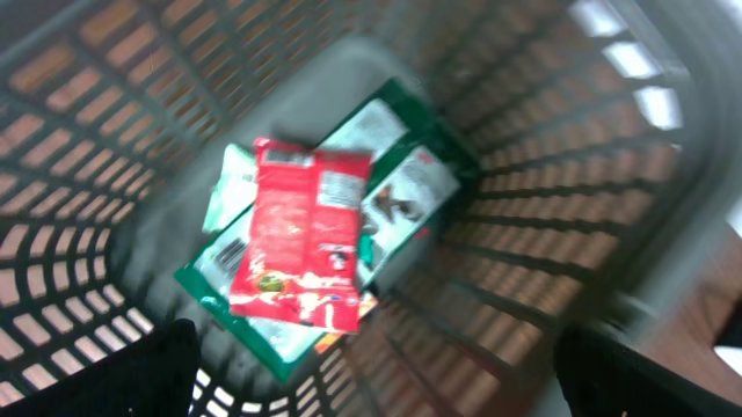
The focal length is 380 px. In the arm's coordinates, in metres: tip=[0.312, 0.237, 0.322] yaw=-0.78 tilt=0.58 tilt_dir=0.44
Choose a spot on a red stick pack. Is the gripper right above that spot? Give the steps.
Red stick pack: at (292, 285)
Going straight down, the gripper lands at: (313, 270)
Error right in the image ≈ -0.017 m
Error up in the image ≈ -0.013 m
Image right, in the arm's axes = (cos(yaw), sin(yaw)) = (cos(-0.78), sin(-0.78)) = (0.711, -0.703)
Image up, in the arm's axes = (-sin(yaw), cos(yaw)) = (0.703, 0.711)
Move = error right × image right + error up × image up = -0.017 × (0.711, -0.703) + (-0.013) × (0.703, 0.711) = (-0.021, 0.003) m
Goal = tip + move = (0.312, 0.237) + (-0.021, 0.003) = (0.291, 0.240) m
Length of the move = √((-0.021)² + 0.003²) = 0.021 m
Lined up (within 0.02 m)? 0.021 ≥ 0.02, so no
